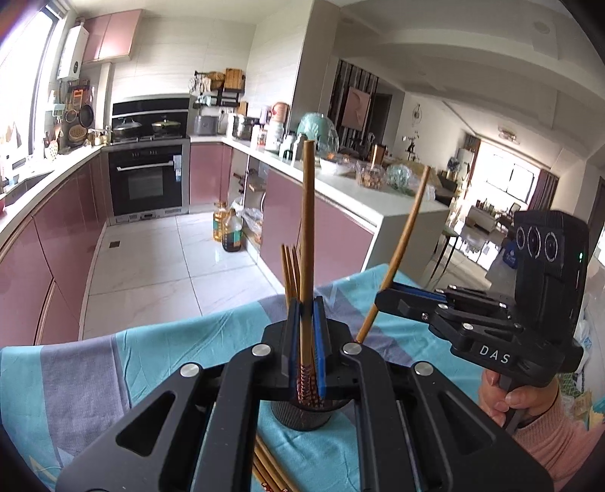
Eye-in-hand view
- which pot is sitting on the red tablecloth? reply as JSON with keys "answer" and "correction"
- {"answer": null, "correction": "the tablecloth is blue and grey-purple, not red, and there's no cooking pot on it"}
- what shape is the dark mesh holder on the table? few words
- round, like a cup
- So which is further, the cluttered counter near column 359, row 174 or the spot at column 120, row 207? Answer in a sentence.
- Of the cluttered counter near column 359, row 174 and the spot at column 120, row 207, the more distant from the viewpoint is the spot at column 120, row 207.
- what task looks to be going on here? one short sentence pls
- The gripper is picking up or placing a chopstick at a mesh holder on the table.
